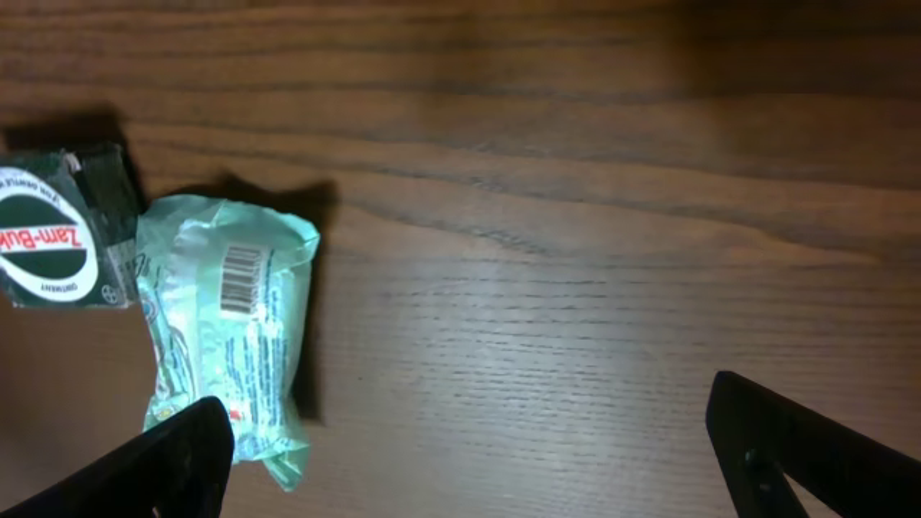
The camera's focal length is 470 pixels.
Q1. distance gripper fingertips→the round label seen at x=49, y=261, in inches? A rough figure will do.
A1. The fingertips are 7 in from the round label seen at x=49, y=261.

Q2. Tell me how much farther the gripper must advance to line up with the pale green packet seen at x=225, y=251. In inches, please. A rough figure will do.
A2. About 3 in.

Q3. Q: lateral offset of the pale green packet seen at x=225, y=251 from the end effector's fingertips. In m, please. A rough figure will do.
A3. Best guess: 0.08 m to the left.

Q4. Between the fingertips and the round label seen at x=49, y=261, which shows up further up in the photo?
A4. In the photo, the round label seen at x=49, y=261 appears further up.

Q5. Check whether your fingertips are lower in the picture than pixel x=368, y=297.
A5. Yes.

